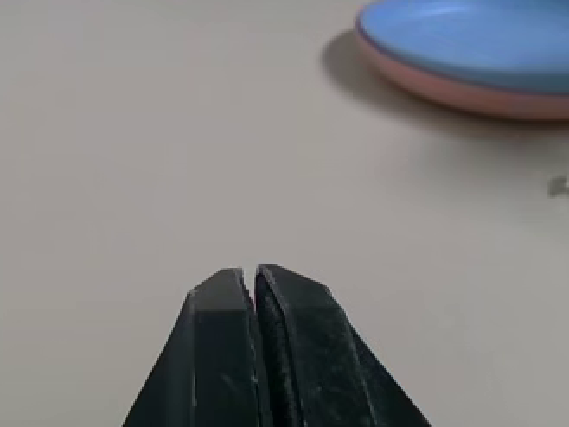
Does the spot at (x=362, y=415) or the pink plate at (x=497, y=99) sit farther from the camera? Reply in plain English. Of the spot at (x=362, y=415) and the pink plate at (x=497, y=99), the more distant from the viewpoint is the pink plate at (x=497, y=99).
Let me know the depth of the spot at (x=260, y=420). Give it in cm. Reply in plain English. Along the camera's viewing axis, the spot at (x=260, y=420) is 6.6 centimetres out.
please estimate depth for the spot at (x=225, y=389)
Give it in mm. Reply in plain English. The distance between the lens and the spot at (x=225, y=389) is 68 millimetres.
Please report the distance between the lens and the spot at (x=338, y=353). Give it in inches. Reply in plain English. In this image, the depth of the spot at (x=338, y=353) is roughly 2.9 inches.
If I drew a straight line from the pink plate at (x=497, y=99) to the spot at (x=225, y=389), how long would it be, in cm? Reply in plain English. Going straight from the pink plate at (x=497, y=99) to the spot at (x=225, y=389) covers 33.5 centimetres.
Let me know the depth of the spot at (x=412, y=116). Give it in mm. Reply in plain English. The z-distance from the camera to the spot at (x=412, y=116) is 394 millimetres.
